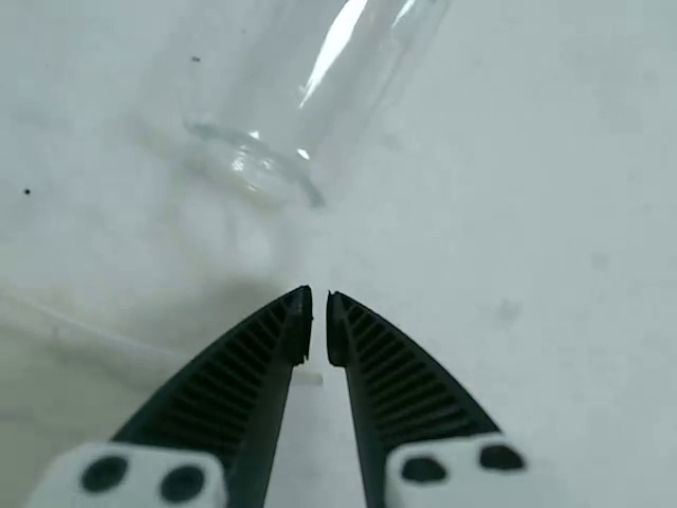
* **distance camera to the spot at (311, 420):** 14.2 cm
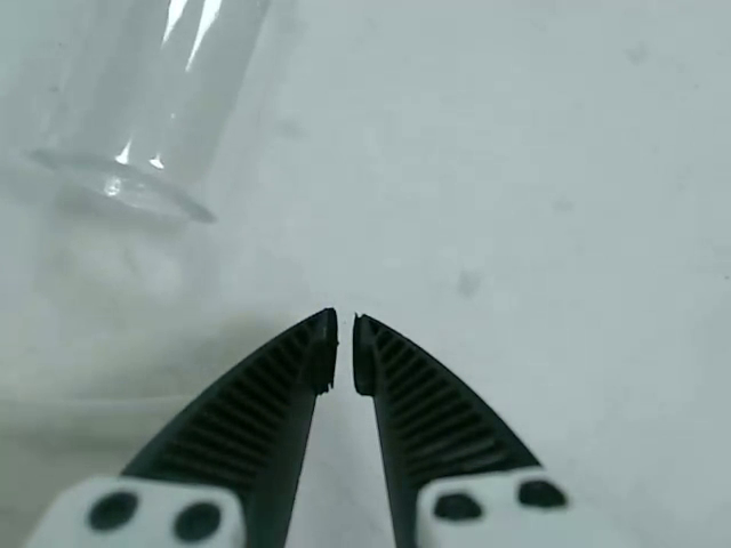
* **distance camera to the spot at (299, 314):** 14.7 cm
